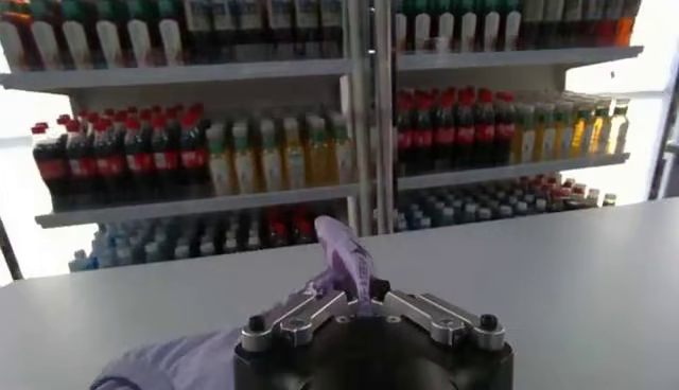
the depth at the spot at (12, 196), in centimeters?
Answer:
It's about 151.0 cm away.
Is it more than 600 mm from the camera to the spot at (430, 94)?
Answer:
yes
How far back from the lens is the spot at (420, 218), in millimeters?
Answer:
It's about 1180 mm away.
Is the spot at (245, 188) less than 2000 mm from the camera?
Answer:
yes
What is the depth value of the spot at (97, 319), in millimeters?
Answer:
I'd say 379 mm.
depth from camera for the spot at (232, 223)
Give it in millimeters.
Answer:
About 1199 mm.
